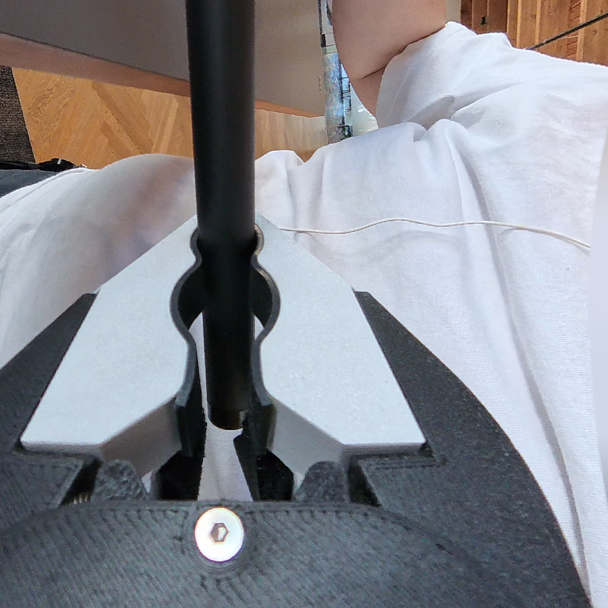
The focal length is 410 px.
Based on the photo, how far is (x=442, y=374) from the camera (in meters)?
0.08

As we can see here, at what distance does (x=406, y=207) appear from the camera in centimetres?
23.8

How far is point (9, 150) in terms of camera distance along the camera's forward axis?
1080 millimetres

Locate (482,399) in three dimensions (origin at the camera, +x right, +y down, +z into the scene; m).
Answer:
(0.072, 0.037, 0.195)

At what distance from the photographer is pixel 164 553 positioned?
5.1cm

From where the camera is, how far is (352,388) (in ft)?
0.26

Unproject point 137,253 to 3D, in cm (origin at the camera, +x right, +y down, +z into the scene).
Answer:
(-9.2, -2.9, 20.7)

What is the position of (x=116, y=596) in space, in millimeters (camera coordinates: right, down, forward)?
(-21, 32, 47)

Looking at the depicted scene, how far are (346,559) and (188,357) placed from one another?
0.04m

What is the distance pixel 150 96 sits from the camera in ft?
4.72

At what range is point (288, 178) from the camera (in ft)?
0.91

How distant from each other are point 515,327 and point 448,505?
163mm

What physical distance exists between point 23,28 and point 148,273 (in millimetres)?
95

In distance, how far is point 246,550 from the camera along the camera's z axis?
53 mm

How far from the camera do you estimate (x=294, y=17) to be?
0.57 metres
